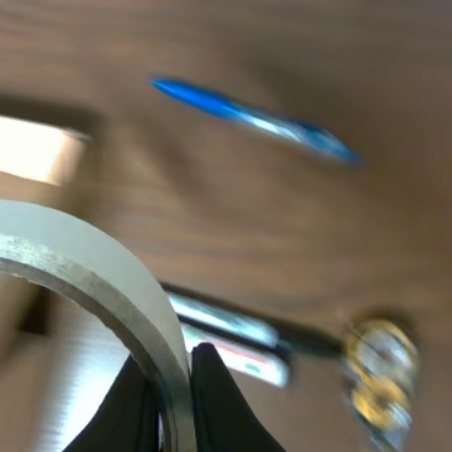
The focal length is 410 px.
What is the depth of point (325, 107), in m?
0.277
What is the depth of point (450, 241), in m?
0.270
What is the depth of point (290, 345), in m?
0.264
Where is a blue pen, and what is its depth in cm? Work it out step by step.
Position in the image: (310, 136)
Endpoints: (154, 80), (352, 152)
Size in pixels = √((352 - 154)² + (152 - 80)²) = 211 px
Real size ≈ 14.3 cm
Distance from the camera = focal length × real size / size in pixels = 410 × 14.3 / 211 = 27.8 cm
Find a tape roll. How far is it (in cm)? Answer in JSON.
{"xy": [8, 251], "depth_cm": 6.9}
